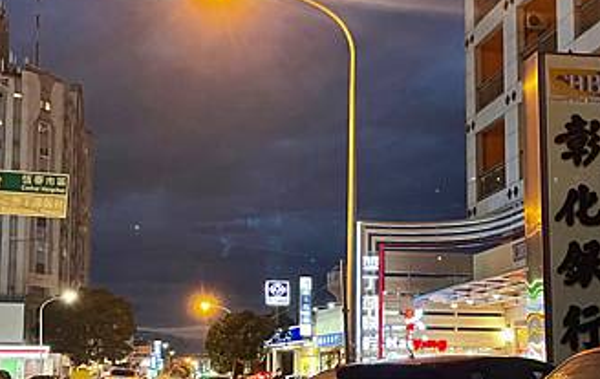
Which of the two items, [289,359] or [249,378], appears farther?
[289,359]

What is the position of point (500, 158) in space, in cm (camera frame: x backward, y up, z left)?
(-3473, 91, -587)

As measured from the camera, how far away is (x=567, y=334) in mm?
13502

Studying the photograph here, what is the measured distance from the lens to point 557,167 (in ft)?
45.3

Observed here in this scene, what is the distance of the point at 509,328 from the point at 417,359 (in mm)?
23793

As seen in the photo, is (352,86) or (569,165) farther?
(352,86)

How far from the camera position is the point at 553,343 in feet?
44.1

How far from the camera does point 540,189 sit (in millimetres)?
13940

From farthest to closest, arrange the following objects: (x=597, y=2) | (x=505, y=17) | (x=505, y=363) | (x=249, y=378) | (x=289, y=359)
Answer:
1. (x=289, y=359)
2. (x=505, y=17)
3. (x=597, y=2)
4. (x=249, y=378)
5. (x=505, y=363)

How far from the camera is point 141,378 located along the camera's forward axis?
197 feet

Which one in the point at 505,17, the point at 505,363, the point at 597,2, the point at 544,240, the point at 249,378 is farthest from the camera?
the point at 505,17

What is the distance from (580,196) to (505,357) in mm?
3055

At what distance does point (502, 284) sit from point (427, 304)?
741cm

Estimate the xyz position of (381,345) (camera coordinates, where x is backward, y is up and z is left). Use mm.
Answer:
(-34567, -4548, -2375)

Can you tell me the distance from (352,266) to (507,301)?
41.0 feet

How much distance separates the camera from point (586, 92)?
46.2ft

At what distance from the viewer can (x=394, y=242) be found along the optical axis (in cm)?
3372

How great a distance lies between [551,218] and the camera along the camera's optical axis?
1367cm

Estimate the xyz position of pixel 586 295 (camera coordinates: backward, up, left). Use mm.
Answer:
(-13560, -1209, -3261)

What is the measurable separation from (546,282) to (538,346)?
163cm

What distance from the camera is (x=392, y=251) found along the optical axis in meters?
34.6

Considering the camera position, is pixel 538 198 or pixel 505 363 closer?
pixel 505 363

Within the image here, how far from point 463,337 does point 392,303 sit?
2353 mm
